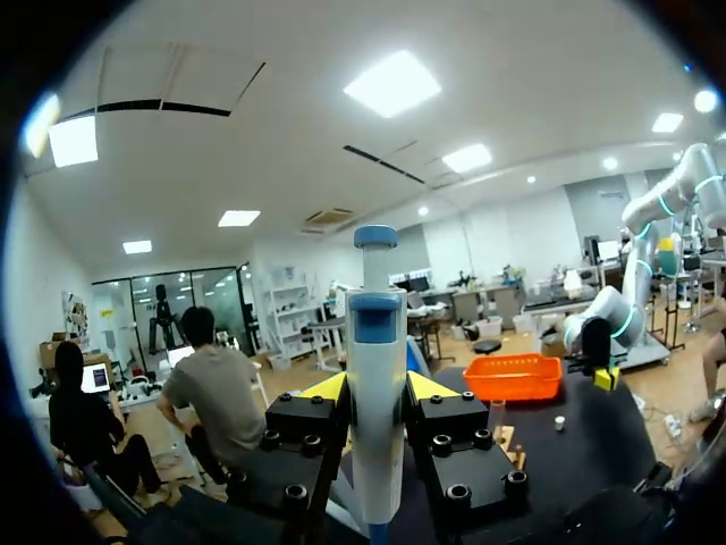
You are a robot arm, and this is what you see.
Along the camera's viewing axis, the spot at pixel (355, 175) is 2.97 m out.
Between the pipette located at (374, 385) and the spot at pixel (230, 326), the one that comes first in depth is the pipette located at (374, 385).
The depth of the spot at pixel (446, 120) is 1.98 m.
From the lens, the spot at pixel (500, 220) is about 4.61 m away.
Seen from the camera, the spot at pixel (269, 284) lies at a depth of 4.49 m.
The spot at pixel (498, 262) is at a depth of 4.74 m.
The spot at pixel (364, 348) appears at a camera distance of 0.09 m.
